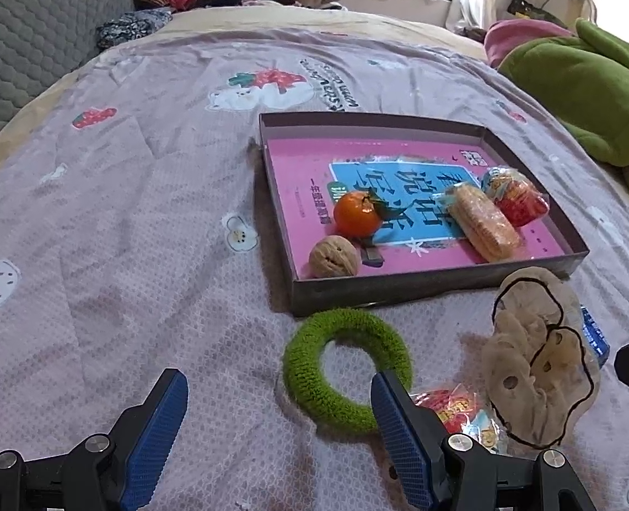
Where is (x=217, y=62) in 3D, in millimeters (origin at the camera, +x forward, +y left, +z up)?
(520, 162, 350)

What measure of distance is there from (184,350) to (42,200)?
0.238m

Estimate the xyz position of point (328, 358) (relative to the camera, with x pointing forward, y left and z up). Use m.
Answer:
(0.195, -0.009, -0.061)

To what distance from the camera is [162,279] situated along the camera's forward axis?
0.213 meters

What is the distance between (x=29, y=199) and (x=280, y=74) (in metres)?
0.407

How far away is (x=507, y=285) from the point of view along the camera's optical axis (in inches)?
7.38

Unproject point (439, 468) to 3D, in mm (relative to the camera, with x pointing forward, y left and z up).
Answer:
(66, -31, -50)

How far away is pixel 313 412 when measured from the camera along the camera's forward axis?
160 millimetres

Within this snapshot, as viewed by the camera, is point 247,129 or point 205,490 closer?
point 205,490

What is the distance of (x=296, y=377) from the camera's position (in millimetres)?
168

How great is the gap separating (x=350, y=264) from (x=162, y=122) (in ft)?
1.010

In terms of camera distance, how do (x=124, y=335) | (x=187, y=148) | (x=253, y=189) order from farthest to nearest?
(x=187, y=148), (x=253, y=189), (x=124, y=335)

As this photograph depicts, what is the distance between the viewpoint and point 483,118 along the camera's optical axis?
487 millimetres

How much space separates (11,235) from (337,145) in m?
0.348

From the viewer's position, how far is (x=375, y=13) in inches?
86.79

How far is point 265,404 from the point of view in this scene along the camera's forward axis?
0.557 ft

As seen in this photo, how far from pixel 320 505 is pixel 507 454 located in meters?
0.117

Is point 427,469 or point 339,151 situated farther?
point 339,151

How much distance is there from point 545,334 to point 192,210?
274 millimetres

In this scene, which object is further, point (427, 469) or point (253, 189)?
point (253, 189)

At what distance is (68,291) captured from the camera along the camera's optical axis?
0.649 ft

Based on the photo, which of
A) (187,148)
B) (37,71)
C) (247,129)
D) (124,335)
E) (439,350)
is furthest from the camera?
(37,71)

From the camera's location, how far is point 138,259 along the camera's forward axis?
22.3 centimetres
